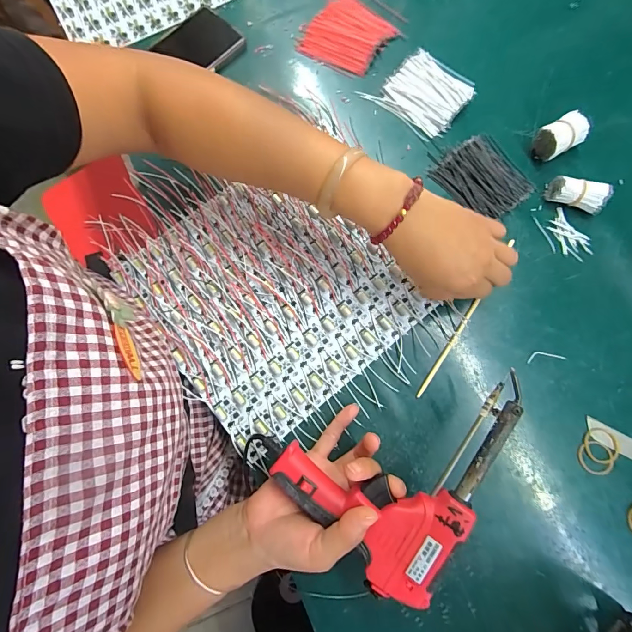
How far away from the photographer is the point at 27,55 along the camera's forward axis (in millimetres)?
219

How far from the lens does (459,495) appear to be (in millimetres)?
276

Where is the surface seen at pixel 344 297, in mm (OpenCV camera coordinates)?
(30, -19, 372)

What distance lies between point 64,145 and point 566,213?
45.8 centimetres

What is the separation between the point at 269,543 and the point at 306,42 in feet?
1.74

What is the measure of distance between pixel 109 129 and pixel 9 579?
273 mm

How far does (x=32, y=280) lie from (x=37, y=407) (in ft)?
0.22

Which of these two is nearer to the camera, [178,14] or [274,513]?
[274,513]

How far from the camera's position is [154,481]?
0.24 m

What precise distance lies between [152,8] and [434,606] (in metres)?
0.72

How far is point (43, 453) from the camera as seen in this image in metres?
0.18

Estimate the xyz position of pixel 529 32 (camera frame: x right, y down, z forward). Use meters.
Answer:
(0.255, -0.339, 0.431)

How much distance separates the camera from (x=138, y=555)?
22.5cm

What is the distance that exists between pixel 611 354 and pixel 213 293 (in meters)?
0.40

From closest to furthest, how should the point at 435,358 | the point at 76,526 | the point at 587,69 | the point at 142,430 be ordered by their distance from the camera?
the point at 76,526 < the point at 142,430 < the point at 435,358 < the point at 587,69

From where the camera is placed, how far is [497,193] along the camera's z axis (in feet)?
1.25

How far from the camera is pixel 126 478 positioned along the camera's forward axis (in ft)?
0.72

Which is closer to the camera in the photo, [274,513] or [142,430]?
[142,430]

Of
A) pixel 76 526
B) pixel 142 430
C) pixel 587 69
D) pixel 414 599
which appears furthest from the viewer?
pixel 587 69

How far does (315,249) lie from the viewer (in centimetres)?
38.0

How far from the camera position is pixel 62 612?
7.22 inches

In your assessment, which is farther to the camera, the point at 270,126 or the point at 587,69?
the point at 587,69

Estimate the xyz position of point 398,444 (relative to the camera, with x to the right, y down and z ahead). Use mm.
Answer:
(79, 123, 344)
